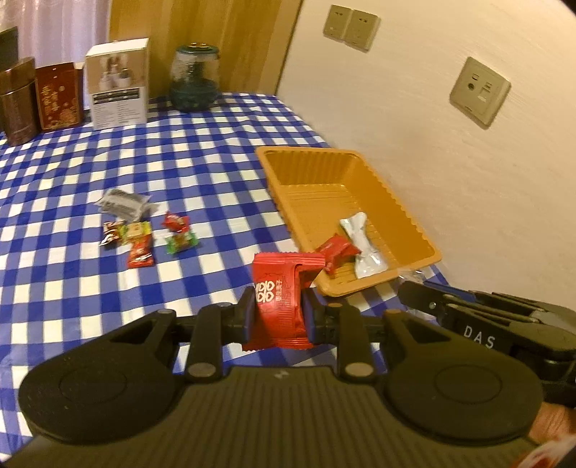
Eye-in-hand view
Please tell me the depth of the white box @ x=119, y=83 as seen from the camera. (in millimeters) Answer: Estimated at 434 millimeters.
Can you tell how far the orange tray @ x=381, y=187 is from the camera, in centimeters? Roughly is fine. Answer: 45 centimeters or so.
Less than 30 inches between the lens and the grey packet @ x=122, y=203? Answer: yep
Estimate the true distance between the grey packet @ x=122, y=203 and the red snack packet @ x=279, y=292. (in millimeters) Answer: Close to 313 millimeters.
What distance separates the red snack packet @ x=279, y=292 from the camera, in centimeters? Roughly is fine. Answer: I'd estimate 14 centimeters.
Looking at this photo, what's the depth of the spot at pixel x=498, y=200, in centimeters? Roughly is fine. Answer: It's roughly 31 centimeters from the lens.
